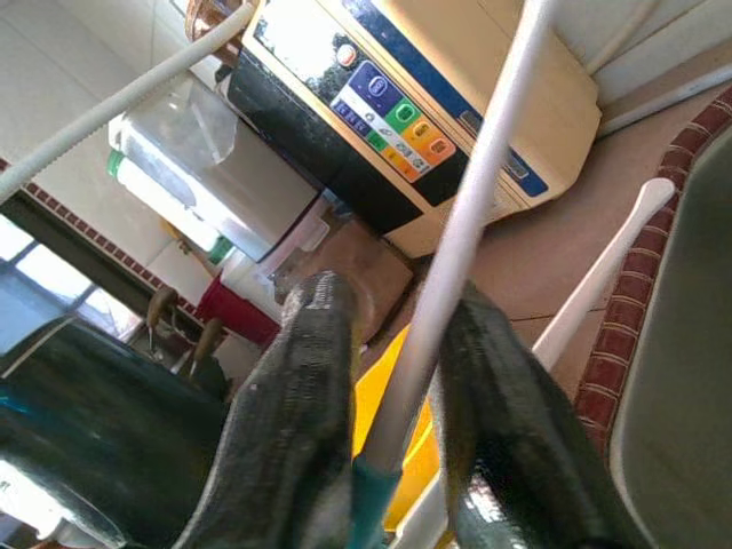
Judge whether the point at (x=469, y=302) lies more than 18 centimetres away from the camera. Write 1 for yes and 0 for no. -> 0
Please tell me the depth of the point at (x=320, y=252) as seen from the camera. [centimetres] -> 47.2 centimetres
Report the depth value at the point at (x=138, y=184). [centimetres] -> 54.9 centimetres
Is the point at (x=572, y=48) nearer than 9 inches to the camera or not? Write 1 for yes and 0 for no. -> 0
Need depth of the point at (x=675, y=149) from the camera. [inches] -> 12.3 inches
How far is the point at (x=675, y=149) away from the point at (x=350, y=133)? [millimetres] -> 251 millimetres
